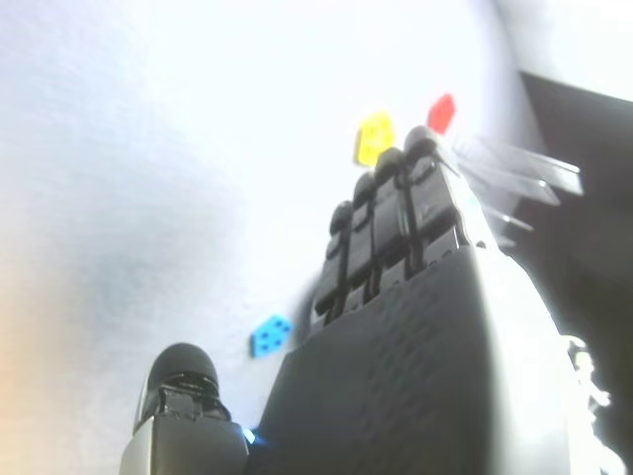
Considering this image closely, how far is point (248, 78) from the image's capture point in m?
0.215

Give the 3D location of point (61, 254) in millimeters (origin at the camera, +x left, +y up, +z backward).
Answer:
(159, -1, -184)

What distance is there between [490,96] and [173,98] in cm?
43.0

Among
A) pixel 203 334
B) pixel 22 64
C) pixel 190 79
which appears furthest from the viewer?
pixel 203 334

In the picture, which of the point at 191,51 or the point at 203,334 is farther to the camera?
the point at 203,334

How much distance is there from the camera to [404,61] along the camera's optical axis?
309 mm

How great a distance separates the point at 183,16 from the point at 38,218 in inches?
5.26

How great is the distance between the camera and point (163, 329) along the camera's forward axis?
25.4 centimetres

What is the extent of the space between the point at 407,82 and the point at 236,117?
191 millimetres

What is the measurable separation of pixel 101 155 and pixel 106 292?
8.9 centimetres

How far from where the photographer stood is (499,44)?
417mm

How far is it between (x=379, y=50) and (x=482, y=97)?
0.230 m

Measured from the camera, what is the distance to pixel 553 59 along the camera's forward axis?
43.7 centimetres

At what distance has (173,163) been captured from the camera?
0.206 meters

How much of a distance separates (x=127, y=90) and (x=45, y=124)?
0.042m

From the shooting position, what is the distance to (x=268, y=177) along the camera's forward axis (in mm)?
260

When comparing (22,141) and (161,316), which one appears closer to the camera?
(22,141)

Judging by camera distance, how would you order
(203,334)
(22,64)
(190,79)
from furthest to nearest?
(203,334) > (190,79) > (22,64)

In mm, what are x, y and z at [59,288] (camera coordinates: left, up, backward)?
(166, -21, -191)

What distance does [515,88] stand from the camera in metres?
0.503

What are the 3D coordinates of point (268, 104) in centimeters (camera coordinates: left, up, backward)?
(5.0, 10.6, -23.3)

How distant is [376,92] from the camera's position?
0.989ft

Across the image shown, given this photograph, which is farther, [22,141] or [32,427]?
[32,427]
